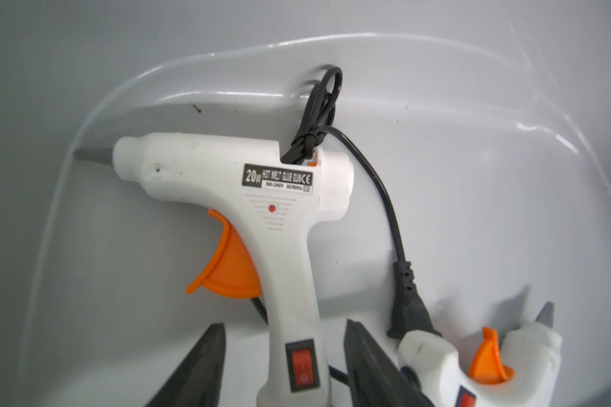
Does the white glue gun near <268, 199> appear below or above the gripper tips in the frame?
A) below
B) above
B) above
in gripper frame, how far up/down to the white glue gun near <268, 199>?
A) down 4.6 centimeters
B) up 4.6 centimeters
B) up 4.6 centimeters
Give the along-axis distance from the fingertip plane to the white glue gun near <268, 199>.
2.2 centimeters
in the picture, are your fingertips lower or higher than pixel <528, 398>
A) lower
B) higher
B) higher
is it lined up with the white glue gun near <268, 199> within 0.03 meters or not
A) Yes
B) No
B) No
